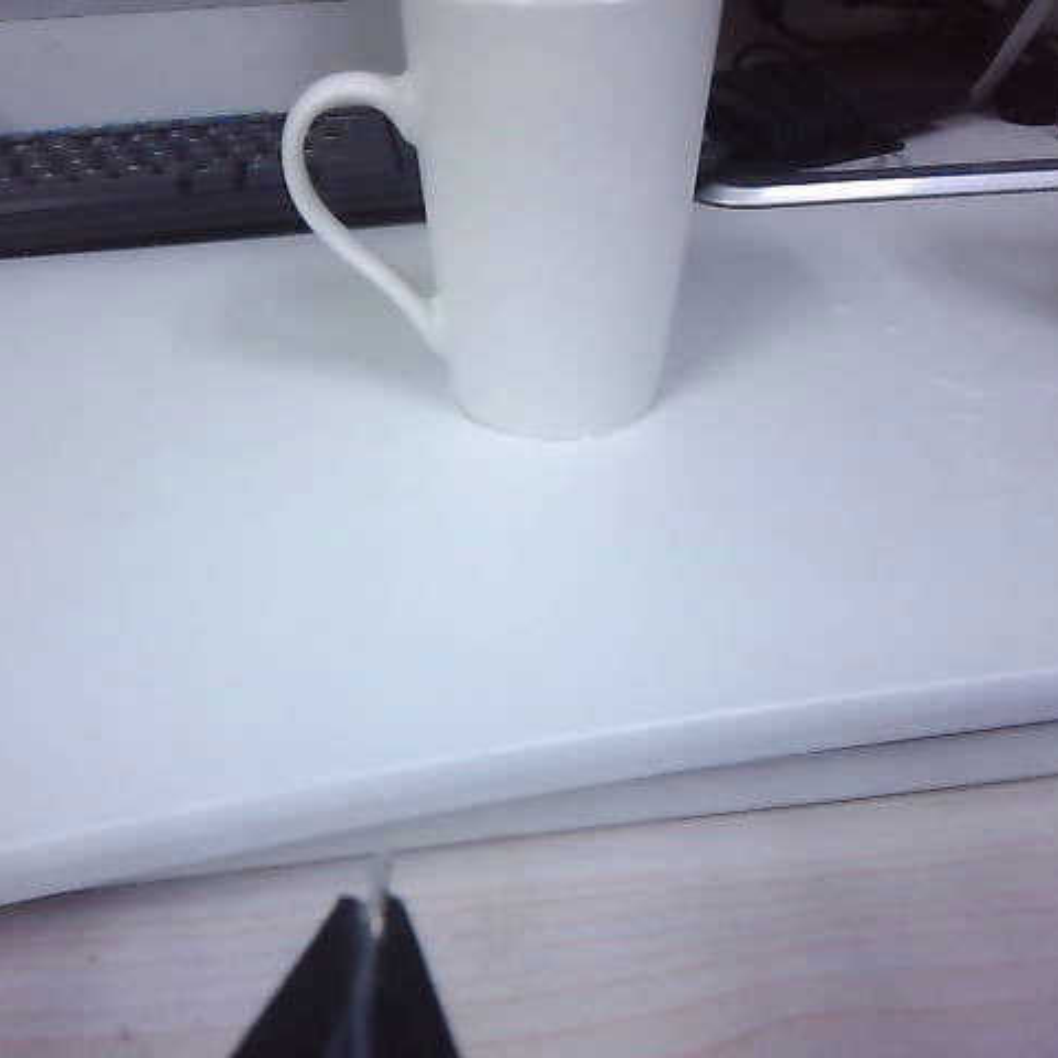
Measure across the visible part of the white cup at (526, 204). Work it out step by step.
True span: about 11.7 cm
Edges: (282, 168), (688, 228)
Span in the image = sqrt((688 - 282)^2 + (228 - 168)^2) = 410 px
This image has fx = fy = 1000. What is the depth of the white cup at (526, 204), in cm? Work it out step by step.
Distance from the camera = focal length * true span / span in the image = 1000 * 11.7 / 410 = 28.5 cm
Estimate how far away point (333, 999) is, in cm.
8.1
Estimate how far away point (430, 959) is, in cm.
22.6
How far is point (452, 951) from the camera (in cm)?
22.7
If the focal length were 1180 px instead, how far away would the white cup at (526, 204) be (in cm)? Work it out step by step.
Distance from the camera = focal length * true span / span in the image = 1180 * 11.7 / 410 = 33.7 cm
